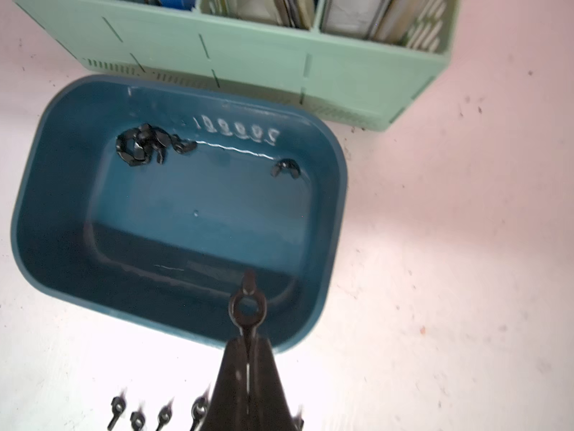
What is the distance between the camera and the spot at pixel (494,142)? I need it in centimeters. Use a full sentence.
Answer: The spot at pixel (494,142) appears at a camera distance of 25.2 centimeters.
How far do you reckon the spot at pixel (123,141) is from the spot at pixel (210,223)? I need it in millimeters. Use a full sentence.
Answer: Taking depth into account, the spot at pixel (123,141) and the spot at pixel (210,223) are 125 millimeters apart.
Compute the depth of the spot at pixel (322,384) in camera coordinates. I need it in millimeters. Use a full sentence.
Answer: The depth of the spot at pixel (322,384) is 222 millimeters.
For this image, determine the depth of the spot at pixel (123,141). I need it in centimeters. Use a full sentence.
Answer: Looking through the camera, the spot at pixel (123,141) is about 23.2 centimeters away.
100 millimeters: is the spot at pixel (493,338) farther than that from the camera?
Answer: yes
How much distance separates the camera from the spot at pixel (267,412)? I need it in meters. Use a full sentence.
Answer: The spot at pixel (267,412) lies at roughly 0.060 meters from the camera.
